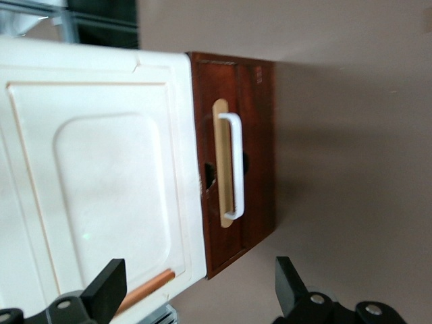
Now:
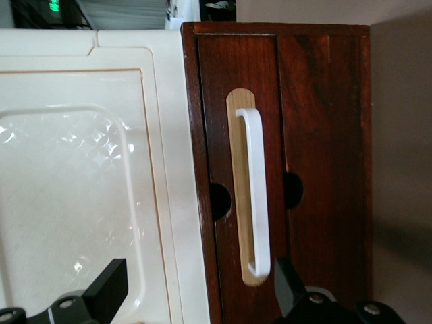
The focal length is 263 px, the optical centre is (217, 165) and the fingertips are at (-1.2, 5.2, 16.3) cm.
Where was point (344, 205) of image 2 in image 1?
[265, 170]
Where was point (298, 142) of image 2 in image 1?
[247, 133]
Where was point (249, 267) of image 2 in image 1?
[225, 216]
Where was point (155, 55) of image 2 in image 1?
[174, 73]
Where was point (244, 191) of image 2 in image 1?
[222, 166]
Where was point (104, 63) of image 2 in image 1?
[143, 78]
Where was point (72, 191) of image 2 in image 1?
[122, 179]
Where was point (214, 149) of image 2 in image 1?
[206, 140]
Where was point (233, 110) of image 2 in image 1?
[217, 113]
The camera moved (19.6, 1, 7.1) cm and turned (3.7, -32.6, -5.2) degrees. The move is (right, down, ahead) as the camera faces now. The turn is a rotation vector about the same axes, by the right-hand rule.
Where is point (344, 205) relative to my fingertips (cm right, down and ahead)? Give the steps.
Match in image 1: (265, 170)
Lens distortion: small
Corrected for the turn = (265, 170) rotated by (-3.7, 32.6, 5.2) degrees = (460, 207)
Shift in x = 460 - 344 = 116 px
Pixels from centre = 460 - 217 = 243 px
Depth = (focal length × move right - pixels from centre × move ahead) / shift = (263 × 19.6 - 243 × 7.1) / 116 = (5154.8 - 1725.3) / 116 = 3429.5 / 116 = 29.6 cm
Right of the camera = (x - centre x) × depth / focal length = (344 - 217) × 29.6 / 263 = 14.3 cm
Down from the camera = (y - centre y) × depth / focal length = (205 - 165) × 29.6 / 263 = 4.5 cm
From the fingertips = (right, down, depth) - fingertips = (14.3, 4.5, 29.6) - (-1.2, 5.2, 16.3) = (15.5, -0.7, 13.3) cm
Between the fingers? no
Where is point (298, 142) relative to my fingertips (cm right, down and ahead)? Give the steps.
Match in image 1: (247, 133)
Lens distortion: small
Corrected for the turn = (247, 133) rotated by (-3.7, 32.6, 5.2) degrees = (433, 156)
Shift in x = 433 - 298 = 135 px
Pixels from centre = 433 - 217 = 216 px
Depth = (focal length × move right - pixels from centre × move ahead) / shift = (263 × 19.6 - 216 × 7.1) / 135 = (5154.8 - 1533.6) / 135 = 3621.2 / 135 = 26.8 cm
Right of the camera = (x - centre x) × depth / focal length = (298 - 217) × 26.8 / 263 = 8.3 cm
Down from the camera = (y - centre y) × depth / focal length = (142 - 165) × 26.8 / 263 = -2.3 cm
From the fingertips = (right, down, depth) - fingertips = (8.3, -2.3, 26.8) - (-1.2, 5.2, 16.3) = (9.5, -7.5, 10.5) cm
Between the fingers? no
